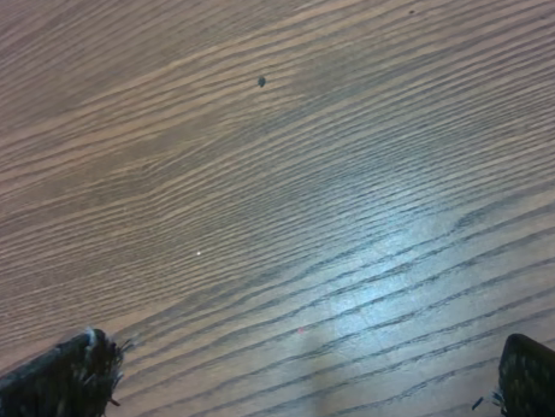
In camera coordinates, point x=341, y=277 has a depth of 19.3 centimeters.
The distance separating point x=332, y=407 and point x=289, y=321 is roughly 4.4 centimeters.
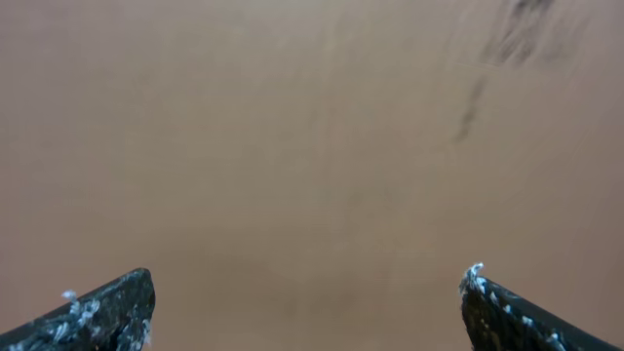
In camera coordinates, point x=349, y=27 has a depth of 33.3 centimeters.
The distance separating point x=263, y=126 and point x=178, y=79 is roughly 10.0 centimeters.
